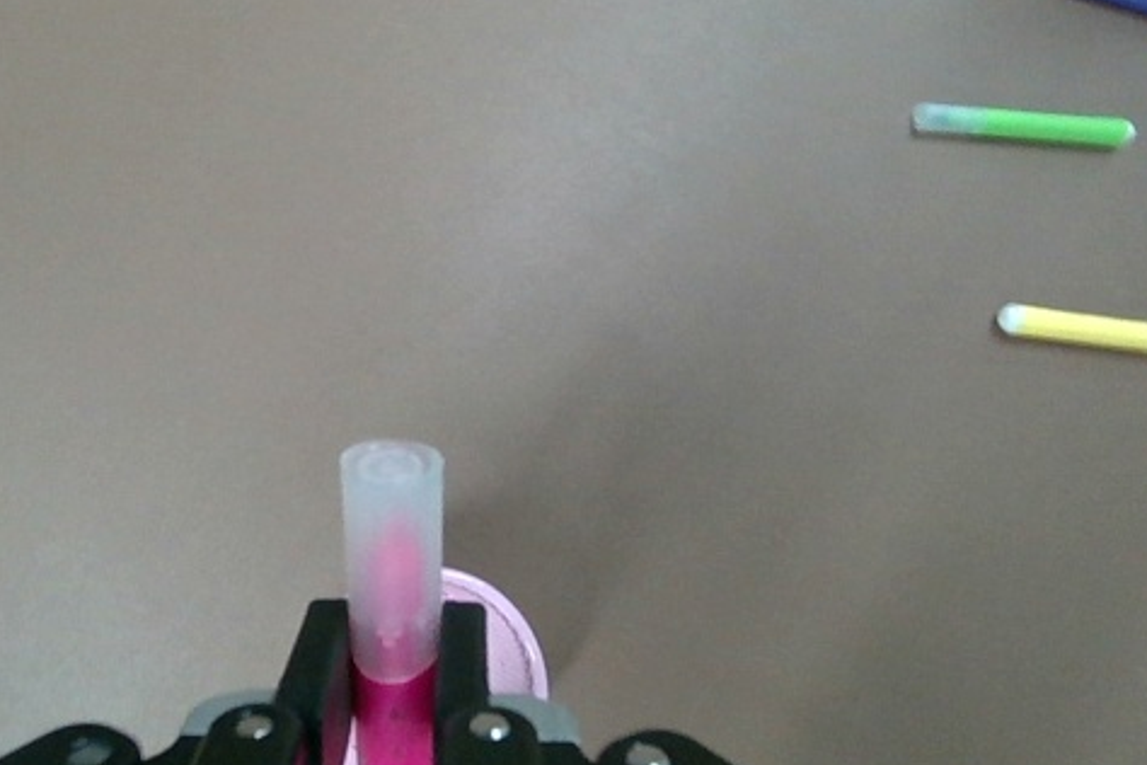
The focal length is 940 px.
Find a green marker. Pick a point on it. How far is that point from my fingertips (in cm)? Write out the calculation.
Where the fingertips would meet: at (393, 694), depth ≈ 16.4 cm
Green marker: at (1109, 134), depth ≈ 54.1 cm
Ahead = object depth − fingertip depth = 54.1 − 16.4 = 37.7 cm
Right of the fingertips ≈ 39.4 cm
Down from the fingertips ≈ -18.2 cm
Total distance = √(ahead² + right² + down²) = √(37.7² + 39.4² + (-18.2)²) = 57.5 cm
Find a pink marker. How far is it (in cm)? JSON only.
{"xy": [393, 480], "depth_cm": 13.4}
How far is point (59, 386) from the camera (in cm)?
43.8
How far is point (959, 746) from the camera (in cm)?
45.0
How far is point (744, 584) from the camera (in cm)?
45.7
